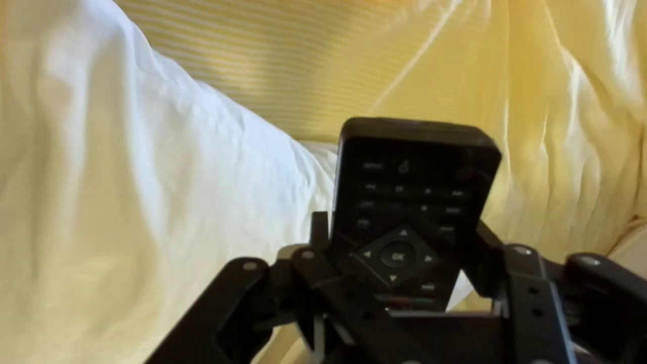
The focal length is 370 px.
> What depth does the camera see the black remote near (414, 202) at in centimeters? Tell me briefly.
Relative to the camera, the black remote near (414, 202) sits at a depth of 13.3 centimetres.
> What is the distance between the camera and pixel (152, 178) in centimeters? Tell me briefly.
Seen from the camera, pixel (152, 178) lies at a depth of 25.0 centimetres.
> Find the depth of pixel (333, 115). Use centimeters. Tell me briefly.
Relative to the camera, pixel (333, 115) sits at a depth of 44.3 centimetres.
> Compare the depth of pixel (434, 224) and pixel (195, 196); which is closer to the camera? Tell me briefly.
Of the two, pixel (434, 224) and pixel (195, 196), the one nearest the camera is pixel (434, 224).
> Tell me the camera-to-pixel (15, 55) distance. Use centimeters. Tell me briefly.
Seen from the camera, pixel (15, 55) lies at a depth of 20.9 centimetres.
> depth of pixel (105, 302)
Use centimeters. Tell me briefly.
The camera sees pixel (105, 302) at a depth of 26.0 centimetres.
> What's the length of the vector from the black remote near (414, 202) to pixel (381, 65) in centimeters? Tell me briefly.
As the crow flies, the black remote near (414, 202) to pixel (381, 65) is 31.8 centimetres.
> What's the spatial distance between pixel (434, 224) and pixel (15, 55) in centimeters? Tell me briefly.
From pixel (434, 224) to pixel (15, 55) it is 24.2 centimetres.
